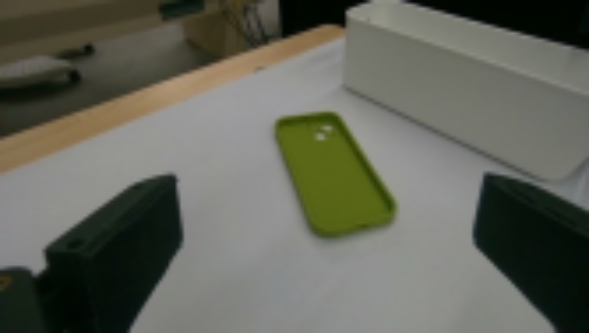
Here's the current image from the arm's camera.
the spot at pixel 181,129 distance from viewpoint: 0.335 metres
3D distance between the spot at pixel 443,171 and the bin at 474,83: 0.088 metres
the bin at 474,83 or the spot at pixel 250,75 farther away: The spot at pixel 250,75
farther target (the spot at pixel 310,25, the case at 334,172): The spot at pixel 310,25
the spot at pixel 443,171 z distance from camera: 0.300 metres
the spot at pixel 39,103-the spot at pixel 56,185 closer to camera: The spot at pixel 56,185
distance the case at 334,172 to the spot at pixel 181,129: 0.176 metres
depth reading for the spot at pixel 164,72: 1.681 metres
